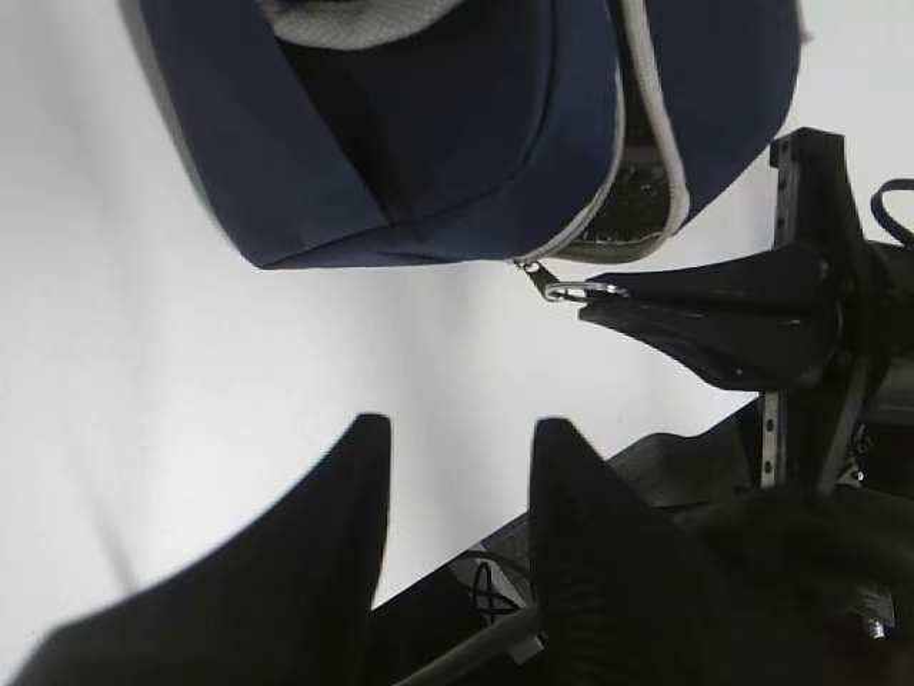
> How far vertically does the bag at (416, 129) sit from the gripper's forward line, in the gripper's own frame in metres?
Moving 0.051 meters up aligns it.
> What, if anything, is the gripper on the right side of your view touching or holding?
A metal ring zipper pull
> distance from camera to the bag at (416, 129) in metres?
Maybe 0.203 meters.
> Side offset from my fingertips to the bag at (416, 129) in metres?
Approximately 0.015 meters left.
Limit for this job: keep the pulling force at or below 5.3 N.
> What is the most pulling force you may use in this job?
5.3 N
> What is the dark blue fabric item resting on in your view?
The dark blue fabric item is on a white surface.
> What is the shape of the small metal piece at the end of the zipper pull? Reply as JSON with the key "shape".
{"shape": "ring"}
